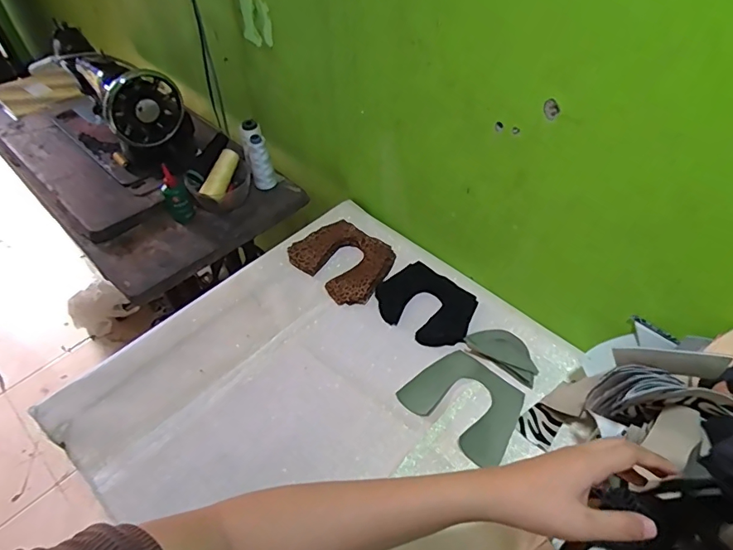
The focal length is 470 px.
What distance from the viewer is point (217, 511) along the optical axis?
0.326m

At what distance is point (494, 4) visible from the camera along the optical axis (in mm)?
515

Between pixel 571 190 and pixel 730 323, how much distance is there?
0.231m

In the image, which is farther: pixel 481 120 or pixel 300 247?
pixel 300 247

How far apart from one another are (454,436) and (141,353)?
0.479 meters

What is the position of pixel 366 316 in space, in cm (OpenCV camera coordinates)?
(0.1, 6.7, 76.0)

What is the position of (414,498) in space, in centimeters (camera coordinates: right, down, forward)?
(3.5, 16.3, 34.2)

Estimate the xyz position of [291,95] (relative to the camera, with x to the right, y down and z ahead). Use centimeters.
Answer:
(-14.5, -34.7, 91.3)

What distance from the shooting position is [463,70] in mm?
585

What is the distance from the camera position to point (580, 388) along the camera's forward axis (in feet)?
1.949

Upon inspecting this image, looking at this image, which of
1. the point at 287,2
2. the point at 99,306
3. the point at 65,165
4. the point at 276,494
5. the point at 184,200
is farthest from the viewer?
the point at 99,306

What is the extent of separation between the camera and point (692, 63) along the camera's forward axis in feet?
1.360

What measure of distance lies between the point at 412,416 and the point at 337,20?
595 mm

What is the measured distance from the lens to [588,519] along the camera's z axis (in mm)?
321

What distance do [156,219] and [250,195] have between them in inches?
7.18

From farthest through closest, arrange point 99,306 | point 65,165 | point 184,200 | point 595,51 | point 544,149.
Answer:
point 99,306, point 65,165, point 184,200, point 544,149, point 595,51

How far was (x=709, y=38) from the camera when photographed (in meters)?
0.396

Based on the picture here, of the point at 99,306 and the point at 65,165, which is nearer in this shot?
the point at 65,165

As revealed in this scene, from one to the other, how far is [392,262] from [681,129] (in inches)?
18.61

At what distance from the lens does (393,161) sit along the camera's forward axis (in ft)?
2.503

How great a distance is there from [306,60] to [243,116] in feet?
0.889

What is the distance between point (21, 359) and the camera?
1.610 metres
